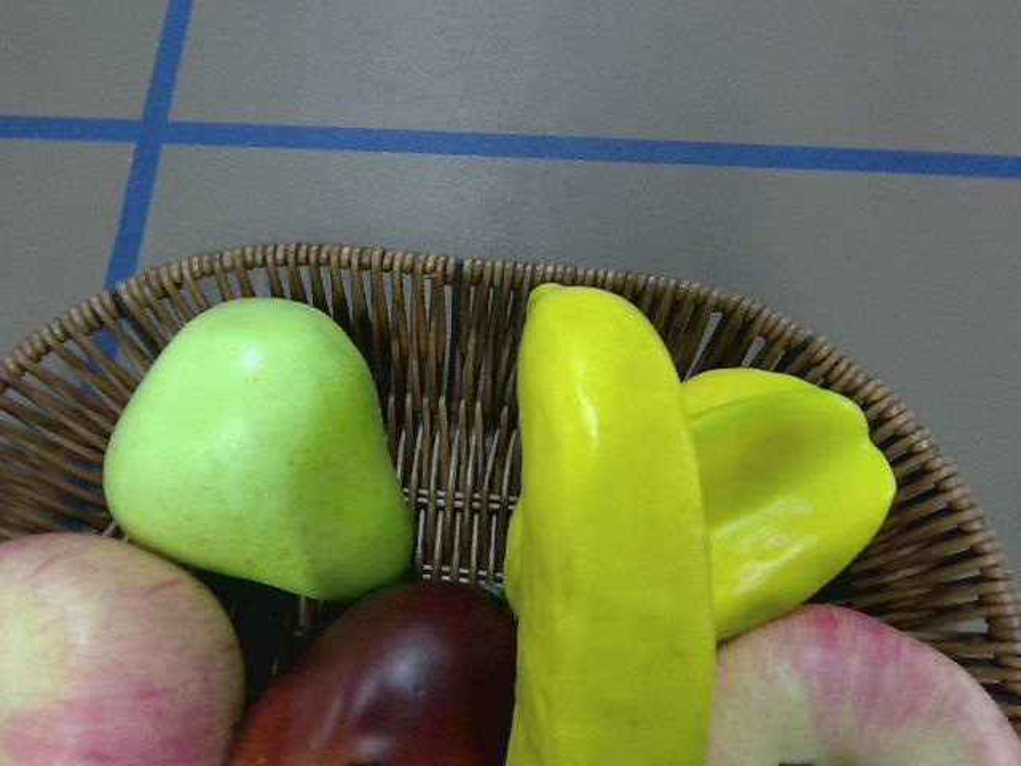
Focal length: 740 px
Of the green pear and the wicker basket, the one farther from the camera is the wicker basket.
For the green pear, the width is 6.8 centimeters.
